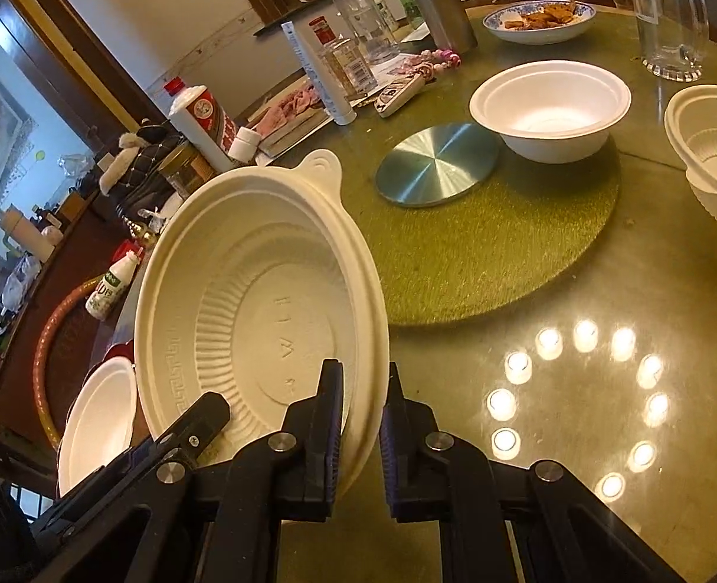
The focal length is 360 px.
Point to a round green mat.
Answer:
(493, 248)

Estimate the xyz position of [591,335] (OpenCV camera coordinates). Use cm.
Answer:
(14.6, 2.9, 19.4)

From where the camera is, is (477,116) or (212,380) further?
(477,116)

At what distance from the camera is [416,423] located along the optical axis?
0.091 m

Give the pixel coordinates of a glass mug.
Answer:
(670, 18)

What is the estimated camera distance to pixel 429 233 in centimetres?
27.6

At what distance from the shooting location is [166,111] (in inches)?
65.46

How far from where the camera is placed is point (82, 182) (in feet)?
3.726

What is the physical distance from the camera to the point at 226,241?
0.577 feet

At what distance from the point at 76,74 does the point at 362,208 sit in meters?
1.744

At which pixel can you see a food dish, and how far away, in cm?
[547,18], 37.7 cm

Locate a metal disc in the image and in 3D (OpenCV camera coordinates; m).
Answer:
(437, 163), at (0.072, -0.116, 0.311)

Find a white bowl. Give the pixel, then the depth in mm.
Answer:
(550, 107), 264 mm

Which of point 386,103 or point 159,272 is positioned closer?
point 159,272

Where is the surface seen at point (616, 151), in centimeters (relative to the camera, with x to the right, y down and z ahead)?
(21.5, -11.3, 22.9)

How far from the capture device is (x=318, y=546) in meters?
0.197

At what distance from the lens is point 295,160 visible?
18.33 inches

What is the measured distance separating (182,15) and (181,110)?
145.6cm

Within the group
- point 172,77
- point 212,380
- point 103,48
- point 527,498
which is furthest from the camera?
point 172,77

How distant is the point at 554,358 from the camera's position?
20.0 cm

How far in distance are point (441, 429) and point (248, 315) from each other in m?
0.134

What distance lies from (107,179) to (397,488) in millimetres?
810
